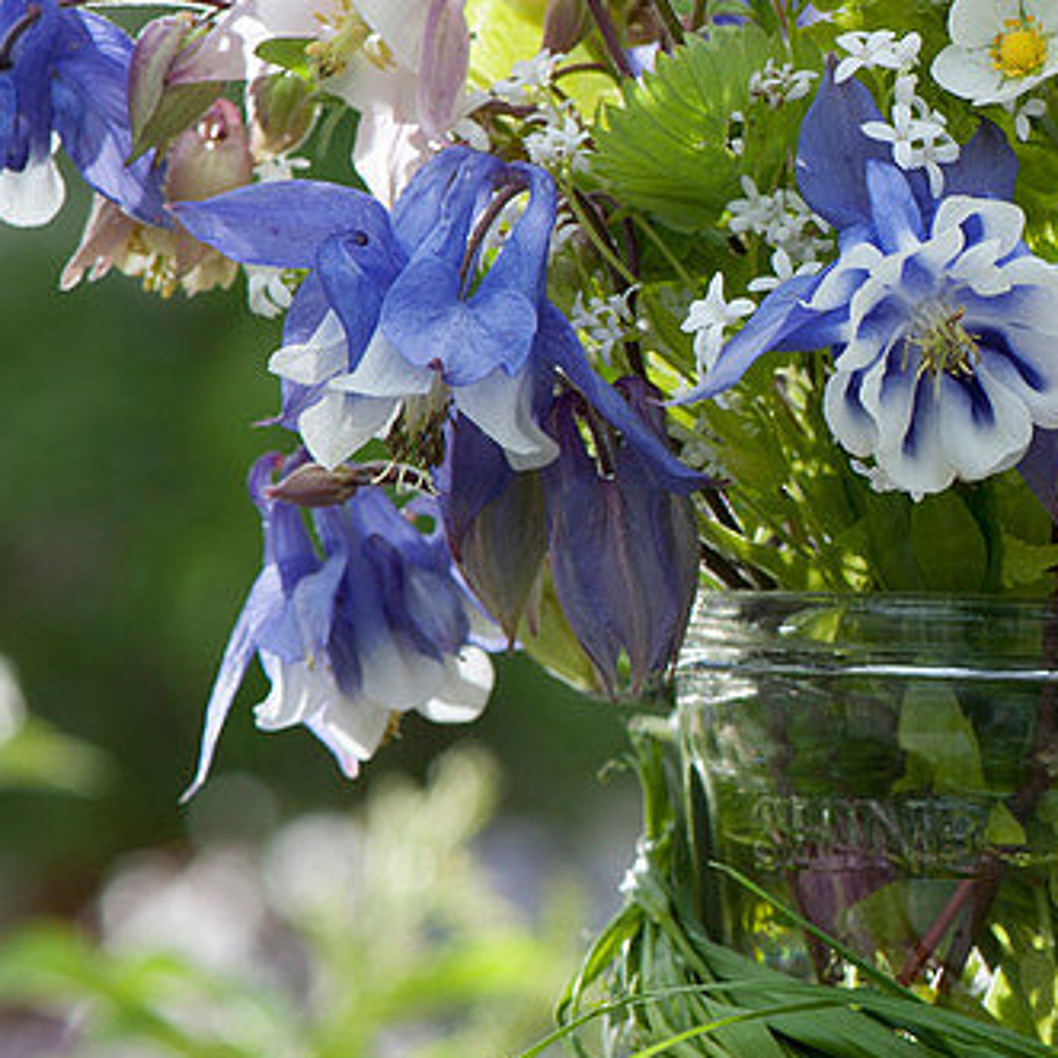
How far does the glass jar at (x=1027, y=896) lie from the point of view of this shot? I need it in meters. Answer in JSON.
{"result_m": 0.578}
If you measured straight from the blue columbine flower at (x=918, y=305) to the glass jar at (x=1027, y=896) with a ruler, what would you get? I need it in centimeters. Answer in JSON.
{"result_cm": 8.8}
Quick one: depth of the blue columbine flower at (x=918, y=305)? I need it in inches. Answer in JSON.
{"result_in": 20.9}
